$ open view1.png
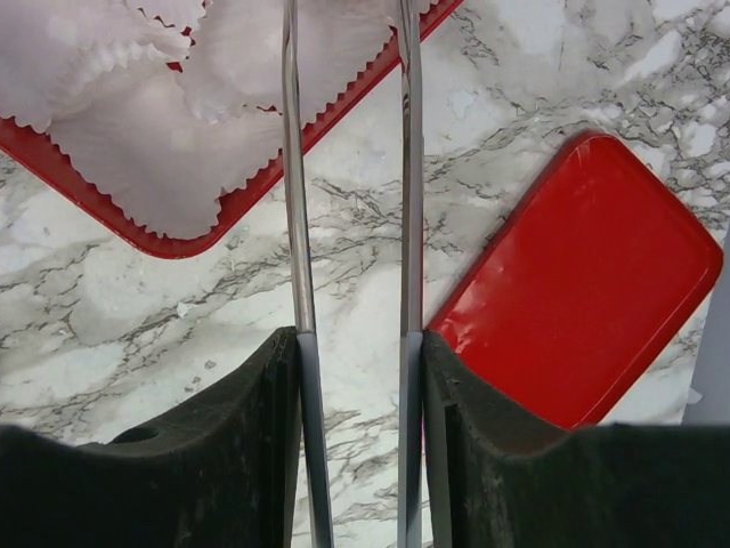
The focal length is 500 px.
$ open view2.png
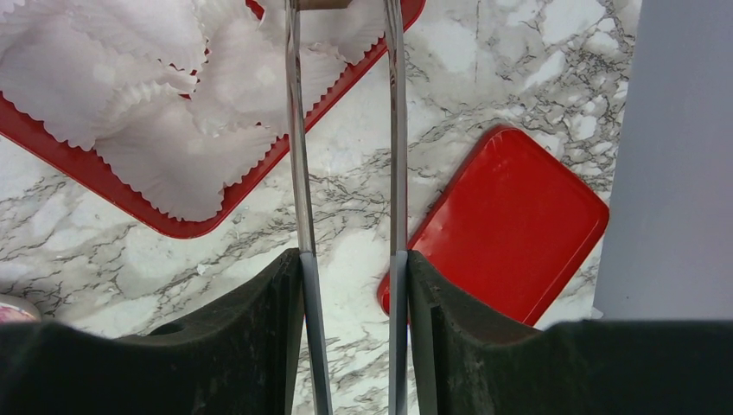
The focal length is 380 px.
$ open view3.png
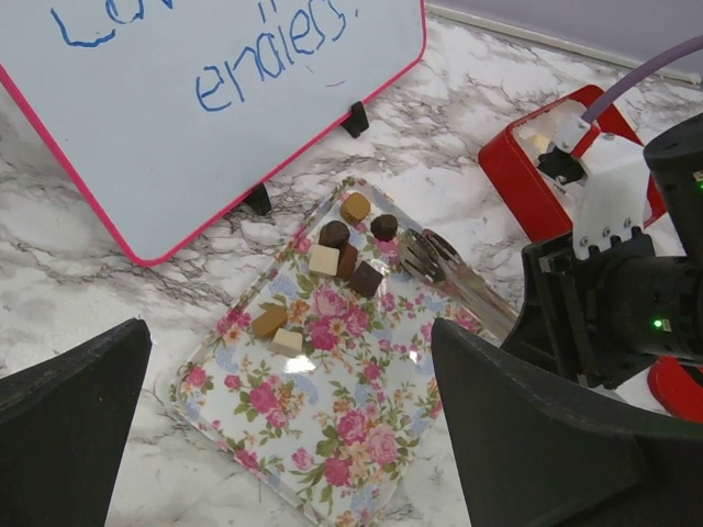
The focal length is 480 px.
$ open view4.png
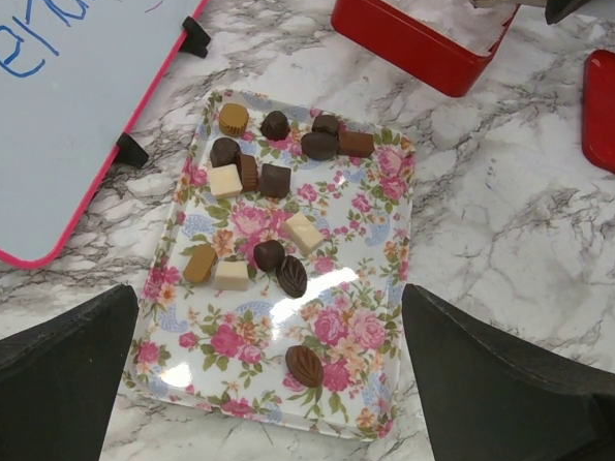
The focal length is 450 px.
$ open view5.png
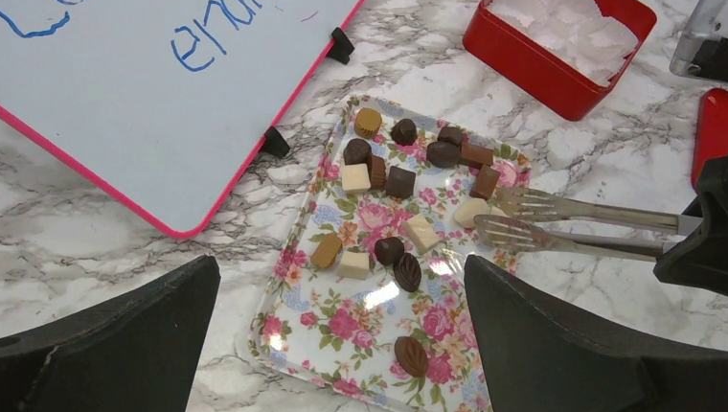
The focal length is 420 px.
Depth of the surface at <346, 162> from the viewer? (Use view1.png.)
9.8 in

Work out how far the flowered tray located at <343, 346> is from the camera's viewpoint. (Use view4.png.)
14.7 in

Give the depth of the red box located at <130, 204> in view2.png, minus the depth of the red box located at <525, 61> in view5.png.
-12.5 in

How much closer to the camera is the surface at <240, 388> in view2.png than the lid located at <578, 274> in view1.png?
9.8 in

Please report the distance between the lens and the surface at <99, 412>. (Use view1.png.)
10.5 in

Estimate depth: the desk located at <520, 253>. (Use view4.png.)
17.9 in

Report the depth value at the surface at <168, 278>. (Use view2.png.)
9.9 in

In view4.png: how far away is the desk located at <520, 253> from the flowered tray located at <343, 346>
8.3 in

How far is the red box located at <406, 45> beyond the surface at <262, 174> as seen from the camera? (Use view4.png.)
3.7 in

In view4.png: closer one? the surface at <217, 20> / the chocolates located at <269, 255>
The chocolates located at <269, 255>

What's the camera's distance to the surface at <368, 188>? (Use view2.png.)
10.9 in

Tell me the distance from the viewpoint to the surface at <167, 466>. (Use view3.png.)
14.7 in

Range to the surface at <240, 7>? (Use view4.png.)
20.2 in

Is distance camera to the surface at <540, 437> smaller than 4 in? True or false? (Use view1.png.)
True

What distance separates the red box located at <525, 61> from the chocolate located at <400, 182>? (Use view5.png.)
9.1 in

